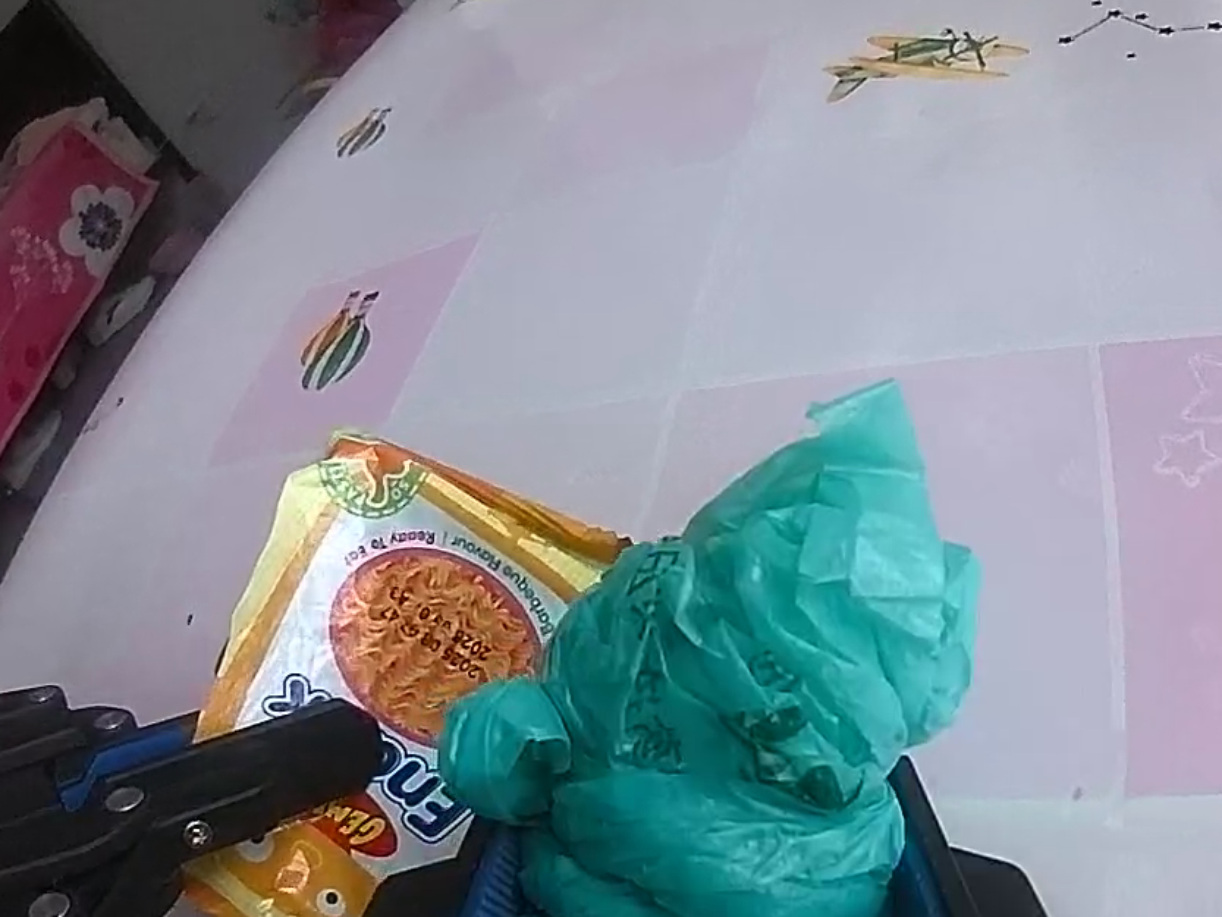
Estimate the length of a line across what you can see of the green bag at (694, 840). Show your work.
Real size ~ 5.0 cm
Opposite edges: (438, 761), (887, 900)
Apparent size = sqrt((887 - 438)**2 + (900 - 761)**2) = 470 px
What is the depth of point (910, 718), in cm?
8.8
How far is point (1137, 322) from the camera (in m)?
0.172
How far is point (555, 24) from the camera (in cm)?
43.2
